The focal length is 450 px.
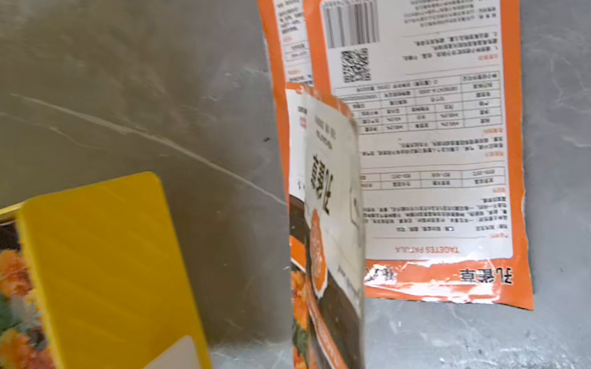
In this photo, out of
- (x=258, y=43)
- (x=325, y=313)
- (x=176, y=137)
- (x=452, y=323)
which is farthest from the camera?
(x=176, y=137)

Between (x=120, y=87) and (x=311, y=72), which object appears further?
(x=120, y=87)

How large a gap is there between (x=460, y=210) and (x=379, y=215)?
0.047 m

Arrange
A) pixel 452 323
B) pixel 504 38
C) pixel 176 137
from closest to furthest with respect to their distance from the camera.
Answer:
pixel 504 38 < pixel 452 323 < pixel 176 137

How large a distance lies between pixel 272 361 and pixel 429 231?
0.473ft

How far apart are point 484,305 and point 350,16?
16.9 cm

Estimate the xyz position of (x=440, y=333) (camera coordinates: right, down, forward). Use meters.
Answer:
(0.087, 0.081, 0.265)

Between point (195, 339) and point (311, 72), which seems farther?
point (311, 72)

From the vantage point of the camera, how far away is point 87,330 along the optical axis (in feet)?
0.644

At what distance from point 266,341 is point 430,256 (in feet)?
0.434

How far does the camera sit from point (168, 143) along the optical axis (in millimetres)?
326

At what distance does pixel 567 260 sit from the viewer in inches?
8.82

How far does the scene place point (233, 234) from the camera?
0.317 meters

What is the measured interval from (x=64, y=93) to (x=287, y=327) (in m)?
0.233

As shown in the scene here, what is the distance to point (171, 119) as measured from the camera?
0.321m

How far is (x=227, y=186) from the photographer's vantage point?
0.311 m

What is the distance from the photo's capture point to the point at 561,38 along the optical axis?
0.204 metres

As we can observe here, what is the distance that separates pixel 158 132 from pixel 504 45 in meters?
0.232

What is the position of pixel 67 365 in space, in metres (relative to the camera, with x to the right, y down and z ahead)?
(-0.083, 0.062, 0.186)

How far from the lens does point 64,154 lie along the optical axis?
0.373m

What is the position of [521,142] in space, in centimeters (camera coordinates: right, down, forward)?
(11.8, -2.1, 22.2)

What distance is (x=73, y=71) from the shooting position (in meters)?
0.353

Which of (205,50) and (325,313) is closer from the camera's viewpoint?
(325,313)
